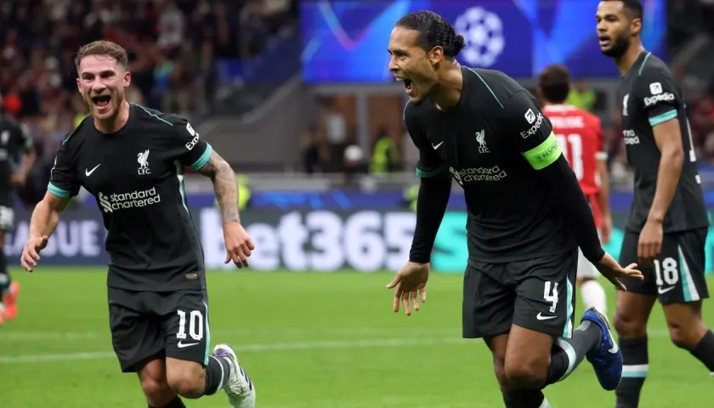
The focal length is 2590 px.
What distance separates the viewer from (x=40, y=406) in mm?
17531

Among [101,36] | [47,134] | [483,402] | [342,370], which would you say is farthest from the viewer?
[101,36]

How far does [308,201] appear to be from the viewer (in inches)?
1581

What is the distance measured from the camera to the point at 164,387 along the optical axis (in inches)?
524

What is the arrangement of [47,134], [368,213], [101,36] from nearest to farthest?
[368,213], [47,134], [101,36]

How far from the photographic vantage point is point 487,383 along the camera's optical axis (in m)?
19.1

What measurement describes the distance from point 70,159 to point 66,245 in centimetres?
2948

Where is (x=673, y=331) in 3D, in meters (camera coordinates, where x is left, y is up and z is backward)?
(-1.83, -0.74, -14.98)

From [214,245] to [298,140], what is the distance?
1892 cm

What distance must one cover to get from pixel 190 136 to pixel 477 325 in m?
1.92

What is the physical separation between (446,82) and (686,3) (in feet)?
147

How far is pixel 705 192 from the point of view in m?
37.1

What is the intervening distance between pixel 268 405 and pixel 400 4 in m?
35.0

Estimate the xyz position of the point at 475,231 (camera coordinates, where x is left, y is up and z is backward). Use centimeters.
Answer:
(-59, -14, -1296)

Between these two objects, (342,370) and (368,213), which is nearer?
(342,370)

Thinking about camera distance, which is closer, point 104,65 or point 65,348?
point 104,65

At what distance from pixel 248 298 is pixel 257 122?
81.4 ft

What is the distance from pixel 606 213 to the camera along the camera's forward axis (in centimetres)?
2111

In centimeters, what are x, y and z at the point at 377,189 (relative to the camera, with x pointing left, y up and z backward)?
(-33, 24, -4109)

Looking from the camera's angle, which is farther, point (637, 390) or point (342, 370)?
point (342, 370)

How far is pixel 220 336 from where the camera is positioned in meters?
25.5

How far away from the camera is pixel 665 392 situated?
1800 cm

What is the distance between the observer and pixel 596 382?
63.1ft
